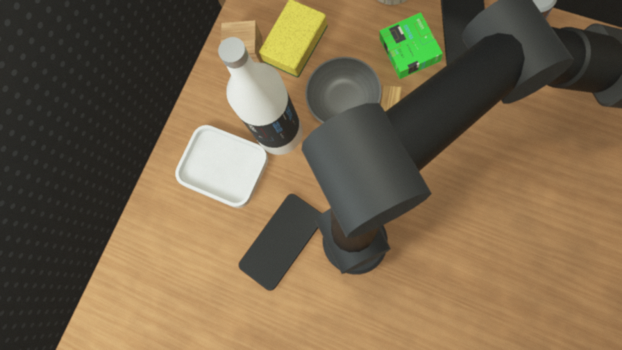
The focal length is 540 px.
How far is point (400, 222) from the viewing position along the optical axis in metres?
0.827

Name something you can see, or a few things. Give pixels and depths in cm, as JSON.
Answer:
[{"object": "tray", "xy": [222, 166], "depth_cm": 88.0}, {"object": "bowl", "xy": [341, 87], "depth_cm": 88.6}, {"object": "sponge", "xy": [293, 38], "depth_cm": 87.8}, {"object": "box", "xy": [410, 46], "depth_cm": 85.9}]

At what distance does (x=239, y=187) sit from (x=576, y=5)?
91.3cm

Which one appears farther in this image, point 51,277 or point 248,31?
point 51,277

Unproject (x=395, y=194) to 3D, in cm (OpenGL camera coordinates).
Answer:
(6.0, -1.4, -38.1)

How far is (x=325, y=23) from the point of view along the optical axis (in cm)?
90.2

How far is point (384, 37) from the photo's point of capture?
0.868 m

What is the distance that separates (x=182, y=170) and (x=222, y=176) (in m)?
0.069

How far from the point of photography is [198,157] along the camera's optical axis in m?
0.889

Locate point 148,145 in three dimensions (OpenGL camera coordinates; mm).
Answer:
(-409, 74, -1358)

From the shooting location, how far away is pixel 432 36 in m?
0.858

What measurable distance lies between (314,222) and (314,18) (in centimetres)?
33.3

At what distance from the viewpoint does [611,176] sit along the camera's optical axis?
805 millimetres

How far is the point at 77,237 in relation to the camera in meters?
1.210

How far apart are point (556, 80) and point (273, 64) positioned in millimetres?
478

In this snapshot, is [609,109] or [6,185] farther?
[6,185]

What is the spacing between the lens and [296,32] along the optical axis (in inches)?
34.62
